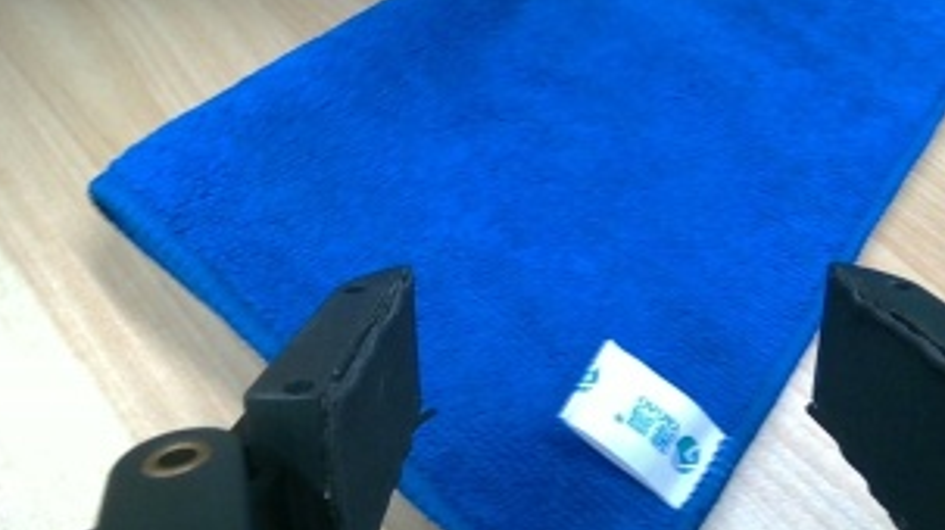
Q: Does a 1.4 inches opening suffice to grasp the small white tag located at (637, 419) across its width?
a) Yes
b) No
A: a
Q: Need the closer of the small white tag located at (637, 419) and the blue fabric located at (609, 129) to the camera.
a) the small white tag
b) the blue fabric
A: a
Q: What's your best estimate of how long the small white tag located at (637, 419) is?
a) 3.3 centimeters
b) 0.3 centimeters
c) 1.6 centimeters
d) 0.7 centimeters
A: a
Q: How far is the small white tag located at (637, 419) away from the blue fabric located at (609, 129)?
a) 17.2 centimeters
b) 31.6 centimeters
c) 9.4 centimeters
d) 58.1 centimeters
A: c
